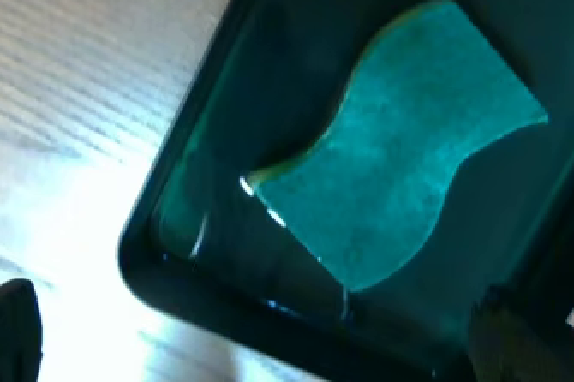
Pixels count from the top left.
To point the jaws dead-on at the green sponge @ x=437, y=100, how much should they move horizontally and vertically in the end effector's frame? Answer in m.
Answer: right 0.077; down 0.025
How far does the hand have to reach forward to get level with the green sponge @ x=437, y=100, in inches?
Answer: 5.7
